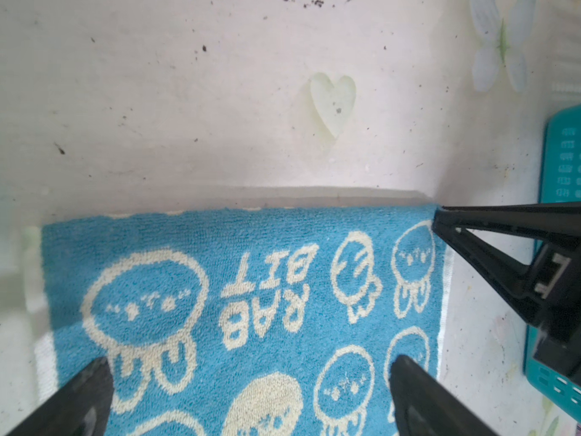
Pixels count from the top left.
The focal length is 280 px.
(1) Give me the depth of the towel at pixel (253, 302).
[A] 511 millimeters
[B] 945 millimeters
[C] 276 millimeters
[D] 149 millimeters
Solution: D
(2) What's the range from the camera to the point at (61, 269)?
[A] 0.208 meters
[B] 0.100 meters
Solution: B
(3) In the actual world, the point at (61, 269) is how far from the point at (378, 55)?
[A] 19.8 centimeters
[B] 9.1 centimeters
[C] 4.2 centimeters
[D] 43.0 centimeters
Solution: A
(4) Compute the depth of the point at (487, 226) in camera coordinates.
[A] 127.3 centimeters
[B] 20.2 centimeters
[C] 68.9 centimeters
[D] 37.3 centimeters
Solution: B
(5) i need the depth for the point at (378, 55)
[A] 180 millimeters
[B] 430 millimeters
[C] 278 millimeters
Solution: A
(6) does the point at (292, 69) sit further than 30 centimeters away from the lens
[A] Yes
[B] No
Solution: B
